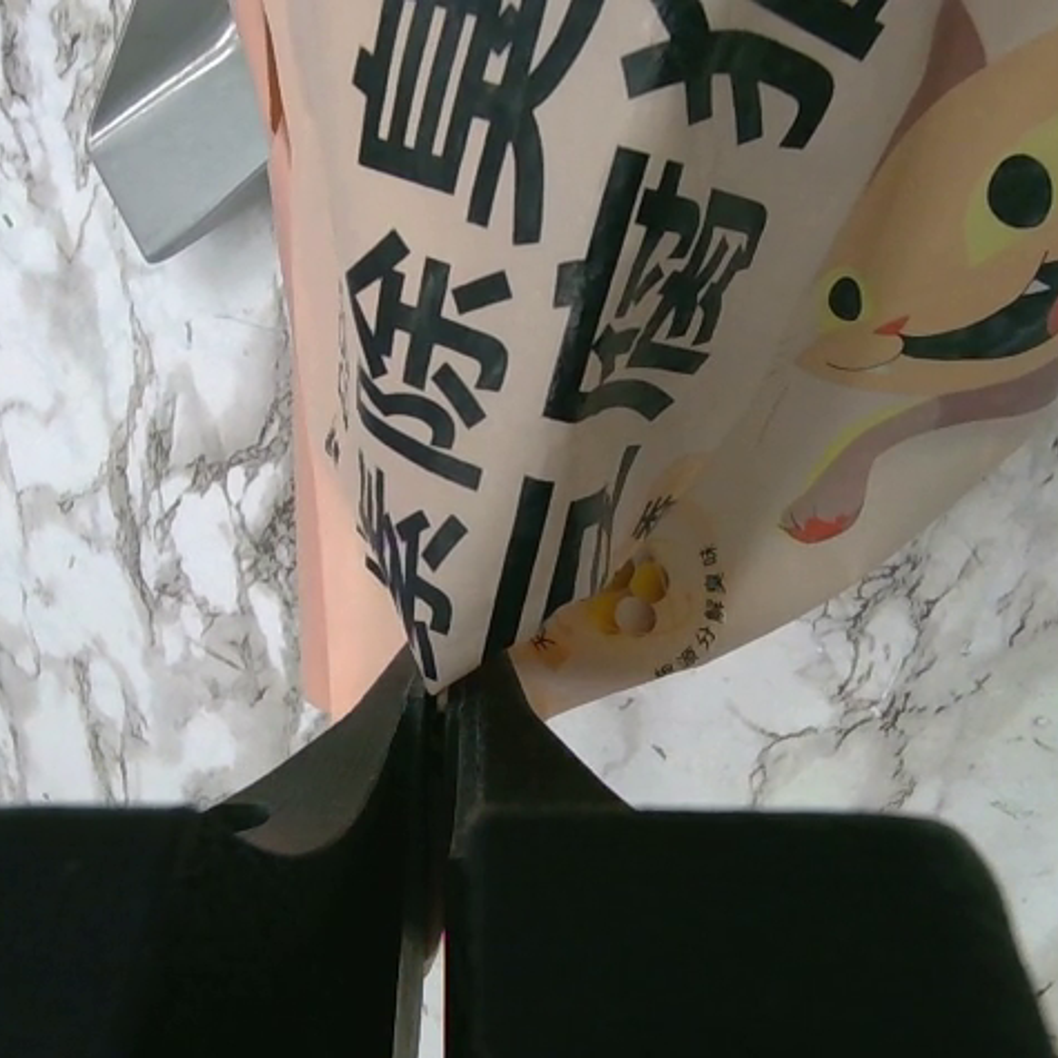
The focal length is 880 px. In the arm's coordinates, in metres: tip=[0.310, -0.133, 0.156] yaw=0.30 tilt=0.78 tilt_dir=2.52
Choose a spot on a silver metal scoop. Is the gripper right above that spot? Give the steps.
Silver metal scoop: at (177, 128)
Spot straight below the gripper: (701, 498)
Error right in the picture ≈ -0.182 m
Error up in the picture ≈ 0.114 m
Picture right, in the arm's axes = (cos(yaw), sin(yaw)) = (cos(0.30), sin(0.30)) = (0.955, 0.296)
Picture up, in the arm's axes = (-sin(yaw), cos(yaw)) = (-0.296, 0.955)
Move = error right × picture right + error up × picture up = -0.182 × (0.955, 0.296) + 0.114 × (-0.296, 0.955) = (-0.208, 0.055) m
New position = tip + move = (0.310, -0.133) + (-0.208, 0.055) = (0.102, -0.078) m
Length of the move = √((-0.208)² + 0.055²) = 0.215 m
Lined up (within 0.02 m)? 0.215 ≥ 0.02, so no
